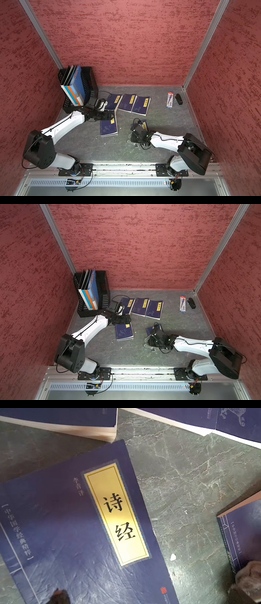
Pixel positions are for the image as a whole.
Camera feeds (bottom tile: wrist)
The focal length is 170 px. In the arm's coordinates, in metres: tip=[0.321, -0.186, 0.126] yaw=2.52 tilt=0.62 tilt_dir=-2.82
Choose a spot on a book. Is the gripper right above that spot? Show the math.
Book: pixel (260, 527)
Where the gripper would land: (118, 557)
Error right in the image ~ 0.236 m
Error up in the image ~ 0.012 m
Image right, in the arm's axes = (cos(yaw), sin(yaw)) = (cos(2.52), sin(2.52)) = (-0.813, 0.582)
Image up, in the arm's axes = (-sin(yaw), cos(yaw)) = (-0.582, -0.813)
Move = error right * image right + error up * image up = 0.236 * (-0.813, 0.582) + 0.012 * (-0.582, -0.813) = (-0.199, 0.128) m
Goal = tip + move = (0.321, -0.186) + (-0.199, 0.128) = (0.122, -0.058) m
Distance to move = sqrt((-0.199)**2 + 0.128**2) = 0.237 m
Lined up (within 0.02 m)? 0.237 >= 0.02, so no
